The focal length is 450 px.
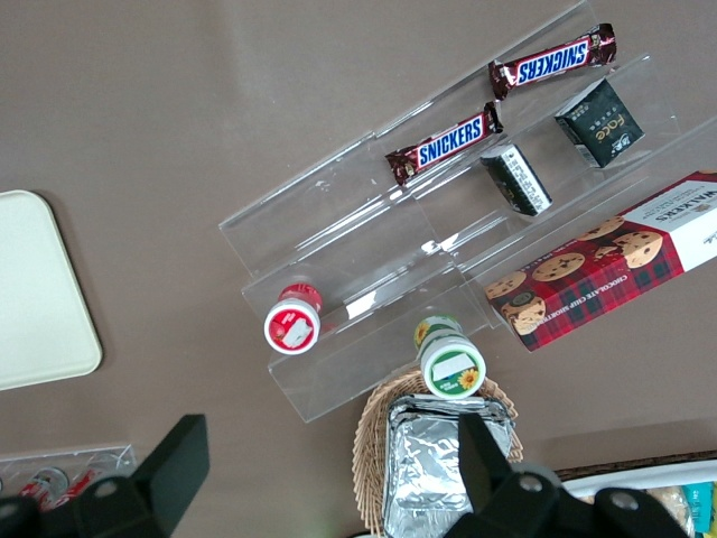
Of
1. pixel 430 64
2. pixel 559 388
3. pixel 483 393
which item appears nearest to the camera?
pixel 430 64

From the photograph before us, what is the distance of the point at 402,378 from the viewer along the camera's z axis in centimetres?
58.3

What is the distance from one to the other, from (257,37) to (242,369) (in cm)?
42.6

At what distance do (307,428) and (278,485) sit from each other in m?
0.106

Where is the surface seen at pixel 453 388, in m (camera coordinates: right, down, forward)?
(0.071, 0.099, 0.359)

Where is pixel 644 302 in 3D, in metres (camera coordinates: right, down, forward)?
(0.375, 0.049, 0.601)

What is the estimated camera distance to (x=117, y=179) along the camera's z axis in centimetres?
55.4

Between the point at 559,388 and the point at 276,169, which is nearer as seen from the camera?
the point at 276,169

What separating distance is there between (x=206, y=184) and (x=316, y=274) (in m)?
0.178

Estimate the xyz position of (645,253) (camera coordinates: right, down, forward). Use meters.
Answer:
(0.241, -0.010, 0.385)

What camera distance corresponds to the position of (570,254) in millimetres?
454

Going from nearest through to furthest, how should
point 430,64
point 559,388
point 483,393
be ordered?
1. point 430,64
2. point 483,393
3. point 559,388

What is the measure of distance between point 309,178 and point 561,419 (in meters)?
0.493

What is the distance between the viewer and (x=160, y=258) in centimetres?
58.0

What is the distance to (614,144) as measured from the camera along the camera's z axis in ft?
1.460

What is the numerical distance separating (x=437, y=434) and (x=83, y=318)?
486 millimetres

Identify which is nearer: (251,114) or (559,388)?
(251,114)

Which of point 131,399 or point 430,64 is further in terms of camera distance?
point 131,399

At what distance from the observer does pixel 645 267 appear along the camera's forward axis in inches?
15.21

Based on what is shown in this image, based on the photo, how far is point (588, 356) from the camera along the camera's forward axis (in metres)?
0.621

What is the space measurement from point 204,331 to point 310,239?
0.196 m

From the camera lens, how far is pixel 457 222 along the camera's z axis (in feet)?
1.902

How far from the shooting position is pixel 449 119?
0.543 metres
